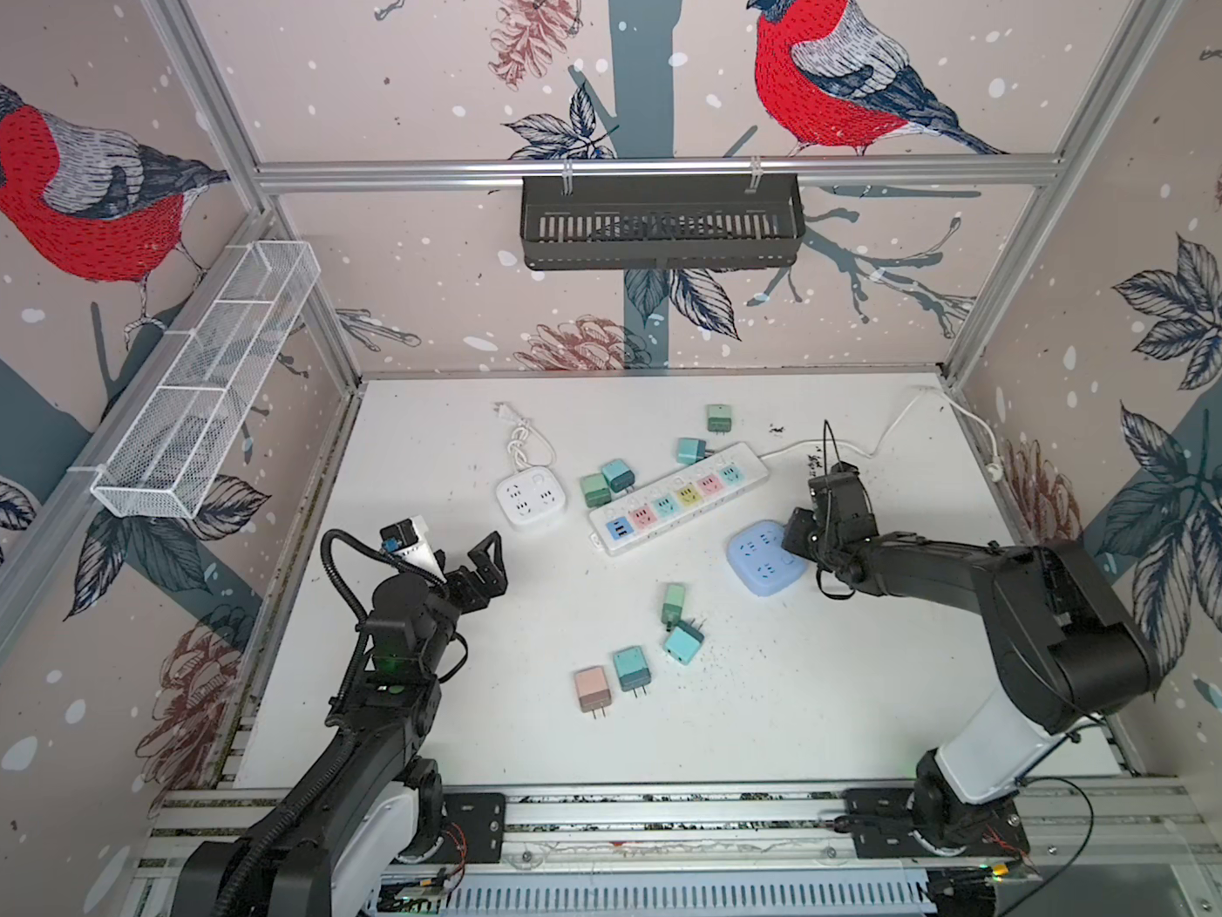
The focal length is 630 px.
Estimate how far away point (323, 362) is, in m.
1.206
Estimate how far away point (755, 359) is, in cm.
125.8
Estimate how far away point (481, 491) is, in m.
1.069
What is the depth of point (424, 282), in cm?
110.9
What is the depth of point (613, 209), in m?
0.961
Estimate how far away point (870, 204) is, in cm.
101.5
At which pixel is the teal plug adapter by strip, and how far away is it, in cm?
(689, 451), 109.0 cm
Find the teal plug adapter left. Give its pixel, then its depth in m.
(620, 478), 1.055 m
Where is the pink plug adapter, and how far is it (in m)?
(594, 692), 0.833 m
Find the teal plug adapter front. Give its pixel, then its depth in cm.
(634, 674), 84.2 cm
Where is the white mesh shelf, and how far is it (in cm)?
(146, 475), 70.1 cm
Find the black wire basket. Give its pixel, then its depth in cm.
(590, 226), 107.9 cm
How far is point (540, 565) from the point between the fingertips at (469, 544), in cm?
14.9
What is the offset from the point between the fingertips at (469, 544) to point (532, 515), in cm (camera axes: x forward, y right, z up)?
13.8, 6.7, 2.0
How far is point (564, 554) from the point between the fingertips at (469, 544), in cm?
17.4
